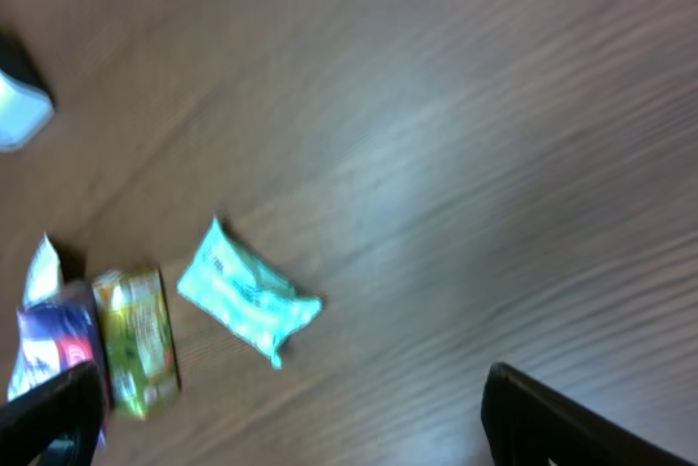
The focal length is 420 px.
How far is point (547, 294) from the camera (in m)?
0.317
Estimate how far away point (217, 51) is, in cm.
38.9
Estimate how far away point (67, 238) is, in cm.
47.4
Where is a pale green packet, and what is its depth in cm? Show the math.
Pixel: (238, 290)
Edges: (195, 254), (293, 330)
Size in pixels = √((293 − 195)² + (330 − 254)²) = 124 px
Physical size ≈ 11.6 cm
Distance from the camera = focal length × physical size / size in pixels = 420 × 11.6 / 124 = 39.3 cm
